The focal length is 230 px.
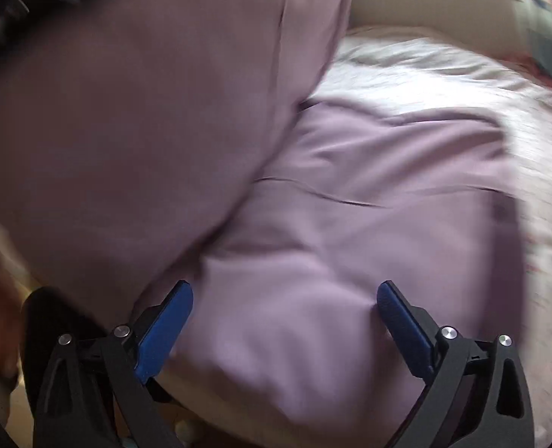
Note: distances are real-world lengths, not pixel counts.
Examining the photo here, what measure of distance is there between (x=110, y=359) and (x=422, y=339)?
0.104m

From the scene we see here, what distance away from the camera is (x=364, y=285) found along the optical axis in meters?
0.131

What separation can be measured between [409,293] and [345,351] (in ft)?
0.161

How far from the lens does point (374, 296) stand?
124 millimetres

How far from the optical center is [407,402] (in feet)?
0.269

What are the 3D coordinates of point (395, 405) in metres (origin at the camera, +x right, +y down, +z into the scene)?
(0.061, 0.097, 0.084)

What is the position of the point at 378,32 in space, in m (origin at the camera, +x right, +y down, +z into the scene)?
(0.360, -0.687, 0.575)

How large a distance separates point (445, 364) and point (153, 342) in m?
0.099

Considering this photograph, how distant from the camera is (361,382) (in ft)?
0.323

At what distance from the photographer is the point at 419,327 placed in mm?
71

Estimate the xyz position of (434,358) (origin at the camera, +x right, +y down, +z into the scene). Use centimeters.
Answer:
(5.3, 4.6, 5.6)

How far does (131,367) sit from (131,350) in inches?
0.58

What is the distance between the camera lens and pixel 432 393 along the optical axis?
1.47 inches

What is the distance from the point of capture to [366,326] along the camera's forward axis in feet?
0.380

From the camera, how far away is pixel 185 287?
0.373 feet

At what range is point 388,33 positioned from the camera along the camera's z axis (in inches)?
21.76
